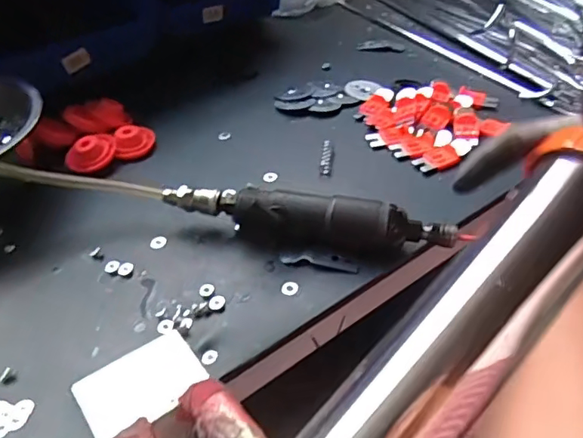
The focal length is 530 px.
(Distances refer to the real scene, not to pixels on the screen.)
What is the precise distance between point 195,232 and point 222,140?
0.137 meters

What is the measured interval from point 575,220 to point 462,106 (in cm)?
34.2

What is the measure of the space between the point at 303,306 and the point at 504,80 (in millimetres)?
416

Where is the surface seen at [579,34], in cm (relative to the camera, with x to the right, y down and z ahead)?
(31.6, -20.3, 58.6)

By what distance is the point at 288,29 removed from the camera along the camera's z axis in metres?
0.780

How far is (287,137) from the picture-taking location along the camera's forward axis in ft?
1.898

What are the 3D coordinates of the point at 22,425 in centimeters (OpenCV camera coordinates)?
(-16.5, 12.7, 32.7)

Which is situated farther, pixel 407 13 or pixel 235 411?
pixel 407 13

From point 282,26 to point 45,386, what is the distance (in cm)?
60.4

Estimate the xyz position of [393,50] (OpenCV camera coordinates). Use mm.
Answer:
(137, -227, 719)

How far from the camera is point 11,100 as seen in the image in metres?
0.534

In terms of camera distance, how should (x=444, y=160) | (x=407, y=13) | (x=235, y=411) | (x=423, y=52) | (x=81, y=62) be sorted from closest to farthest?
(x=235, y=411) < (x=444, y=160) < (x=81, y=62) < (x=423, y=52) < (x=407, y=13)

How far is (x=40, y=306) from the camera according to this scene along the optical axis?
1.309 feet

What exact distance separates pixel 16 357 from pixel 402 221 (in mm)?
296

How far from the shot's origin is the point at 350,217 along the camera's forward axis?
429 mm

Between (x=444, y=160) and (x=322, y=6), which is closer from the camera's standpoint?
(x=444, y=160)

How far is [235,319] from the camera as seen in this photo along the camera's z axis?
0.388 meters

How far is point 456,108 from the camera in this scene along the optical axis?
57.6cm

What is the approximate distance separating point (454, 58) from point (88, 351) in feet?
1.849

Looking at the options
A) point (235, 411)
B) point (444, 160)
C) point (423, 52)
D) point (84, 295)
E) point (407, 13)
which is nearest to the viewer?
point (235, 411)

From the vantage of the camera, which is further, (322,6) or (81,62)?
(322,6)

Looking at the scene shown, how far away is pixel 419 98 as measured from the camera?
0.577m

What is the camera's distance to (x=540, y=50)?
2.017 ft
